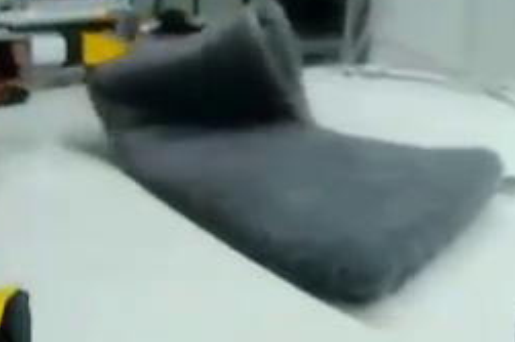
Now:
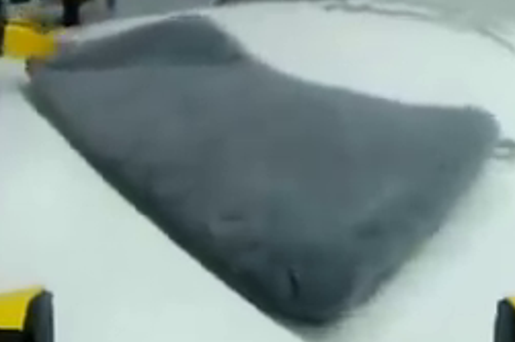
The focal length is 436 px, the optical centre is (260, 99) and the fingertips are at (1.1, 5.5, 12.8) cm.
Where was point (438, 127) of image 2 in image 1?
[448, 165]
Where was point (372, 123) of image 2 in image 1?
[389, 158]
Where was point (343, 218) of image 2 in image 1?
[374, 228]
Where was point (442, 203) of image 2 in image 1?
[452, 227]
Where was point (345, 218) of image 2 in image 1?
[375, 228]
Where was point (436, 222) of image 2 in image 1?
[449, 237]
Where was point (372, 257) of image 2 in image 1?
[399, 256]
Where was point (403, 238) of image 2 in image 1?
[422, 246]
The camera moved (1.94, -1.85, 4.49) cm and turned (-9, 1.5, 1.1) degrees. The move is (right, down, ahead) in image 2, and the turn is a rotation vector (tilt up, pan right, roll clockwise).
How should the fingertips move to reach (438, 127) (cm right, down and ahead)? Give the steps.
In image 1: (448, 165)
Lens distortion: too large to triangulate
Depth ≈ 24.5 cm
Right of the camera ≈ 10.6 cm
Down from the camera ≈ 1.7 cm
Offset = (right, down, depth) − fingertips = (10.6, 1.7, 24.5) − (1.1, 5.5, 12.8) = (9.5, -3.8, 11.7) cm
Would the fingertips close on that exact spot? no
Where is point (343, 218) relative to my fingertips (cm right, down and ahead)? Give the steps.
In image 1: (374, 228)
Lens distortion: small
With the camera's turn undone = (374, 228) rotated by (9, -1.5, -1.1) degrees = (360, 154)
Parallax in y = 154 − 218 = -64 px
Pixels from centre = 154 − 99 = 55 px
Depth = (focal length × move down − pixels from centre × move ahead) ÷ parallax = (436 × (-1.85) − 55 × 4.49) ÷ (-64) = (-806.6 − 246.95) ÷ (-64) = -1053.55 ÷ (-64) = 16.5 cm
Right of the camera ≈ 3.3 cm
Down from the camera ≈ 4.7 cm
Offset = (right, down, depth) − fingertips = (3.3, 4.7, 16.5) − (1.1, 5.5, 12.8) = (2.2, -0.8, 3.7) cm
Would the fingertips close on that exact spot? no
